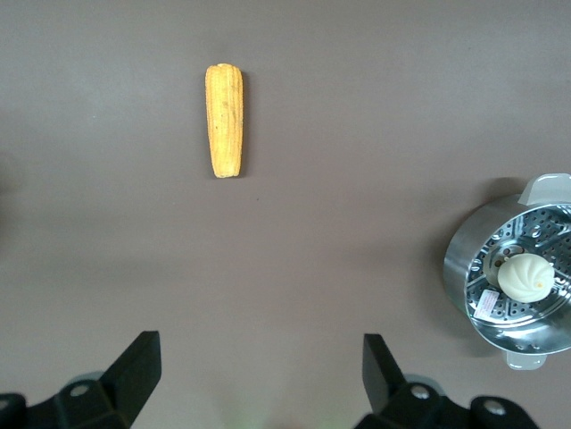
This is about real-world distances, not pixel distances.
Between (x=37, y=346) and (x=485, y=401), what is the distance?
2.465 feet

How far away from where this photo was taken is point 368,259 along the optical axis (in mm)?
573

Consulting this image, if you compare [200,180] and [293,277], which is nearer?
[200,180]

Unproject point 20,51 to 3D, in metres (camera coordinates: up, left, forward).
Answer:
(0.238, 0.387, 0.497)

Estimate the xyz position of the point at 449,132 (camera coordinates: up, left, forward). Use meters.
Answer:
(0.126, -0.245, 0.521)

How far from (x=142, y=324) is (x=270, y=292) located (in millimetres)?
237

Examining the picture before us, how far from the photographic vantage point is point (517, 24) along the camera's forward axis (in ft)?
1.586

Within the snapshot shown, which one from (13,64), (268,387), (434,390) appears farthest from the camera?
(268,387)

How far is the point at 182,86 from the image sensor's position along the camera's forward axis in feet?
1.666

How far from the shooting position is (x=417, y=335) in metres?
0.609

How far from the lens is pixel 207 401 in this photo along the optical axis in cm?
64.7

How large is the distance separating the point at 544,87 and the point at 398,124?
0.219m

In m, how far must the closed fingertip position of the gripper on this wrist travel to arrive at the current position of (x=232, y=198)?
0.403

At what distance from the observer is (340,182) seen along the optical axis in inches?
21.32

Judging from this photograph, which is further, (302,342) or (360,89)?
(302,342)

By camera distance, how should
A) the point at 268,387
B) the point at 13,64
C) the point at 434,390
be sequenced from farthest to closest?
the point at 268,387
the point at 13,64
the point at 434,390

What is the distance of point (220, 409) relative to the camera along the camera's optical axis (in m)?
0.651

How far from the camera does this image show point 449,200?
0.547 m

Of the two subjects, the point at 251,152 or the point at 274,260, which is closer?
the point at 251,152

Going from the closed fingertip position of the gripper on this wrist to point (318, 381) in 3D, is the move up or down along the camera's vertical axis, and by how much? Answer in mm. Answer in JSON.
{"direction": "down", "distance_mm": 245}

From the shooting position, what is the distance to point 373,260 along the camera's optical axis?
1.882 ft

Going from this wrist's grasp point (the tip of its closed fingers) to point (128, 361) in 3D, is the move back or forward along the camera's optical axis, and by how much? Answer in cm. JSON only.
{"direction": "back", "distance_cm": 4.1}

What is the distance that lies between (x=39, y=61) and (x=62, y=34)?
0.053 metres

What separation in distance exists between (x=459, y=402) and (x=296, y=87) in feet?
2.084

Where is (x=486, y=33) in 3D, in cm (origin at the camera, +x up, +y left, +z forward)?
(25.9, -28.3, 48.7)

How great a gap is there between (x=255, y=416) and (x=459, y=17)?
2.453ft

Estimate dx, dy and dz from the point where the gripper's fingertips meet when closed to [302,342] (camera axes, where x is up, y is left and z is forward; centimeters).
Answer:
(-16.6, -3.6, 45.0)
